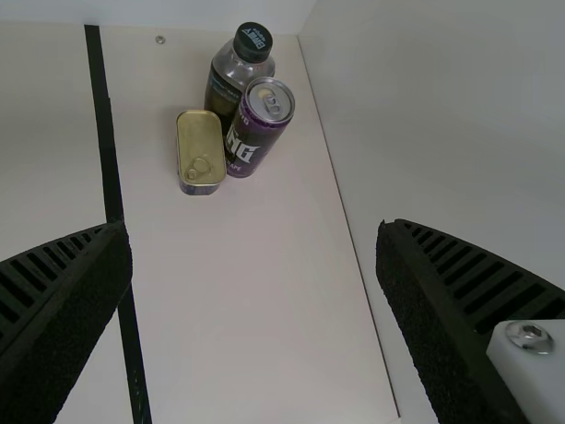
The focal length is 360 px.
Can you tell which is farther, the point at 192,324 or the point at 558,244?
the point at 192,324

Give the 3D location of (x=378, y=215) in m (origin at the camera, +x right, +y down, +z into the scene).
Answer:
(0.126, 0.004, 0.480)

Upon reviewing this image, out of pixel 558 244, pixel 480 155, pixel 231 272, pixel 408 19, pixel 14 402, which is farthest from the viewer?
pixel 231 272

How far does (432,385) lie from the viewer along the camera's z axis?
0.078 metres

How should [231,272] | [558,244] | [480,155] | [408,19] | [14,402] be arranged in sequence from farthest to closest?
[231,272]
[408,19]
[480,155]
[558,244]
[14,402]

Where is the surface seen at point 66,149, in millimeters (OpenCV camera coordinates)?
(-263, -76, 434)

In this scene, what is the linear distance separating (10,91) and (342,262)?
1.564 feet

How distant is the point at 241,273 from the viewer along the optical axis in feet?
1.522

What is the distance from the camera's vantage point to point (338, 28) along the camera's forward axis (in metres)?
0.504

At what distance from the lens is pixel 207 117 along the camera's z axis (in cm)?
45.4

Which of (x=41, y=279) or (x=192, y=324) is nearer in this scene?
(x=41, y=279)

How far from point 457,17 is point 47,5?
480 millimetres

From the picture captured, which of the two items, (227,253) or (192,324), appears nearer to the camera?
(192,324)

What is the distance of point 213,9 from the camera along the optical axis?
51.5 cm

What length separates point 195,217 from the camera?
1.524ft

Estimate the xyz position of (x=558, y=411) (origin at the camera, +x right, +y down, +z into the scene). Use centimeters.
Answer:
(4.1, 3.0, 5.4)

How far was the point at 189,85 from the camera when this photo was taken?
51.5cm

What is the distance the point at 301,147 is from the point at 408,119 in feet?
0.591

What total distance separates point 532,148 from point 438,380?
292 millimetres

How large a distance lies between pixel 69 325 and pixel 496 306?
0.088m

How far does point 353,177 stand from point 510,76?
24.5cm

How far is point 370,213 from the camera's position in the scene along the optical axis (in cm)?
49.5

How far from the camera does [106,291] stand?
92 millimetres
